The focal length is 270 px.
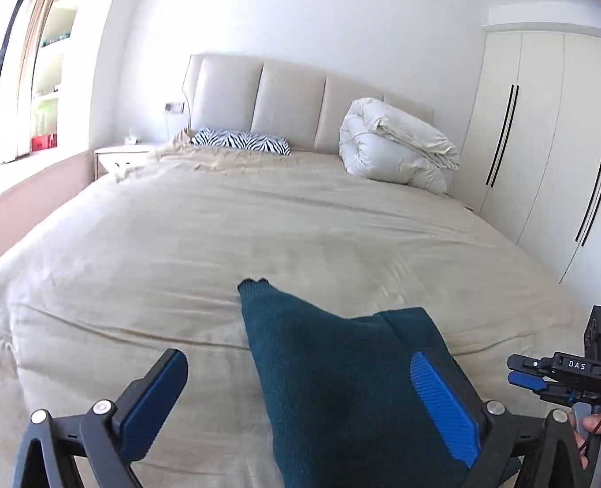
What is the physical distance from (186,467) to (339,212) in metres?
0.745

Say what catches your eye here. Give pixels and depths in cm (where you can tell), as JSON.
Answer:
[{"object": "padded headboard", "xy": [289, 102], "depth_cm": 174.0}, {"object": "nightstand", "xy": [122, 160], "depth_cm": 152.6}, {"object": "zebra-print pillow", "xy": [241, 141], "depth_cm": 156.7}, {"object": "dark teal knit garment", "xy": [333, 389], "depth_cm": 20.8}, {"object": "white wardrobe", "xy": [562, 142]}, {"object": "rolled white duvet", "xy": [399, 146], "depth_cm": 137.1}]

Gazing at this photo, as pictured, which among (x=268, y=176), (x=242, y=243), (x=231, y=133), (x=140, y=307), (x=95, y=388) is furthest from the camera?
(x=231, y=133)

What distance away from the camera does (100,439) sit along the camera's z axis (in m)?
0.043

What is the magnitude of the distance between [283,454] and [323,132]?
6.453 feet

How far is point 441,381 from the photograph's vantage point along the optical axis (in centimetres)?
7.7

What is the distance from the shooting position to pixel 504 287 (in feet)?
1.944

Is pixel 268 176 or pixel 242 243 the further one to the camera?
pixel 268 176

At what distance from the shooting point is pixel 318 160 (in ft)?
5.272

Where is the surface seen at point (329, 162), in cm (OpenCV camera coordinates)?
(17.7, -50.5, 162.3)

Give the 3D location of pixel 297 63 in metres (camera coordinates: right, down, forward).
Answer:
(-0.022, -1.368, 1.716)

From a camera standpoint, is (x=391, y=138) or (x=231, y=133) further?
(x=231, y=133)

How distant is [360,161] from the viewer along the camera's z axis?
1445 millimetres

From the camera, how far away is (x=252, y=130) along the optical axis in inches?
69.87

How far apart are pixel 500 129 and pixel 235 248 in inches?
97.83

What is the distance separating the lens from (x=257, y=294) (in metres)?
0.325

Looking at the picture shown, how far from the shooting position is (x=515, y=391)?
0.270m

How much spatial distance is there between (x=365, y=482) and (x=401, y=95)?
8.004ft
